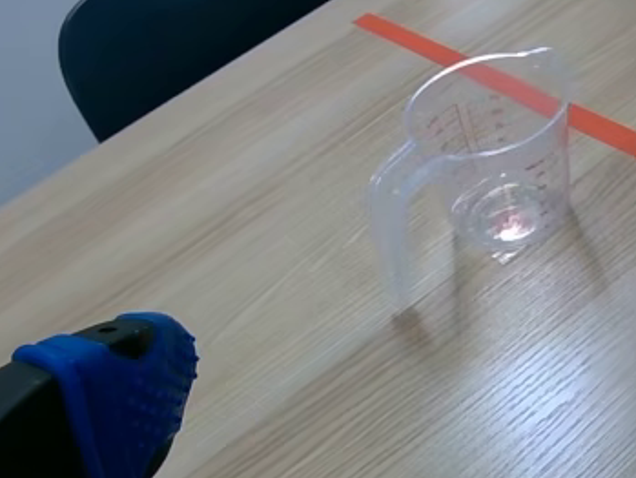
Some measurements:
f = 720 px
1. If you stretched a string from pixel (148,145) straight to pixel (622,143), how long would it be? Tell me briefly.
The direct distance between pixel (148,145) and pixel (622,143) works out to 16.0 in.
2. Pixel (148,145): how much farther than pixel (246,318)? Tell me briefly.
The depth gap between pixel (246,318) and the farther pixel (148,145) is 8.1 in.
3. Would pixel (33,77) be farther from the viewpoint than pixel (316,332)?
yes
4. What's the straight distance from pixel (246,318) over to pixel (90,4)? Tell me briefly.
Pixel (246,318) and pixel (90,4) are 17.6 in apart.
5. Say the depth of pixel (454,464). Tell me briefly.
The depth of pixel (454,464) is 13.3 in.
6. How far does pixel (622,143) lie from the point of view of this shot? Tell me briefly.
Pixel (622,143) is at a depth of 17.9 in.
